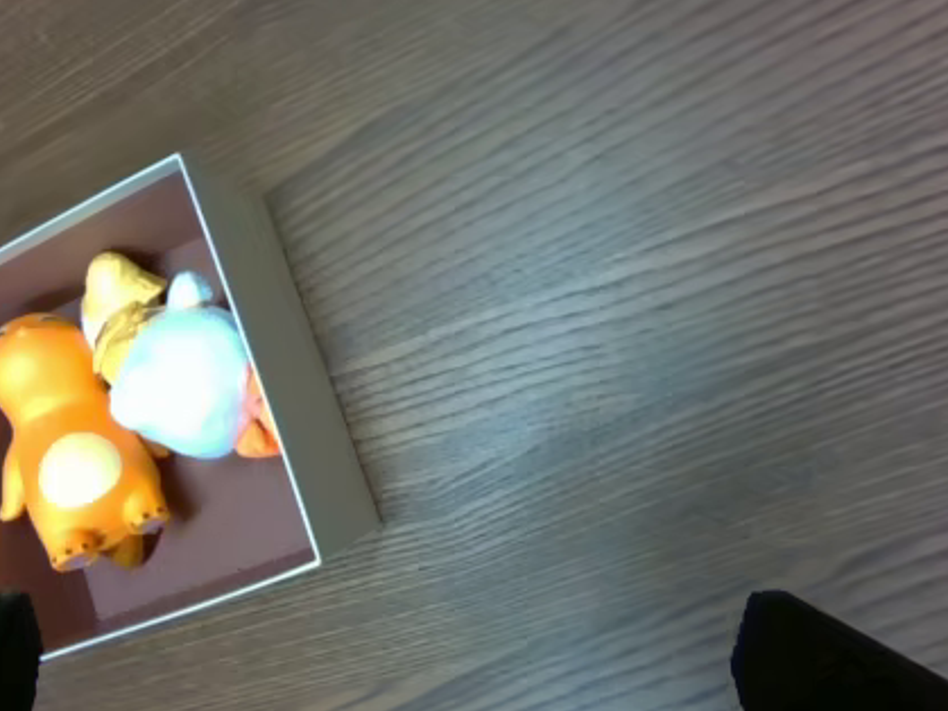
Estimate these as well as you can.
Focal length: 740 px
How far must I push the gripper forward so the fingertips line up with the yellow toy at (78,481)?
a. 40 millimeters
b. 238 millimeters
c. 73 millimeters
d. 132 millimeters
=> b. 238 millimeters
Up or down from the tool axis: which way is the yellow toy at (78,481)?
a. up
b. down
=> b. down
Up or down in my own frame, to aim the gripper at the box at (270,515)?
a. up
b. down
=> b. down
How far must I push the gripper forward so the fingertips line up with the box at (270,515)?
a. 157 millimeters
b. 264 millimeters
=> b. 264 millimeters
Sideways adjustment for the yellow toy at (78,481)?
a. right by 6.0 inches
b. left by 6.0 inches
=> b. left by 6.0 inches
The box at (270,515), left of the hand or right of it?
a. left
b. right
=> a. left
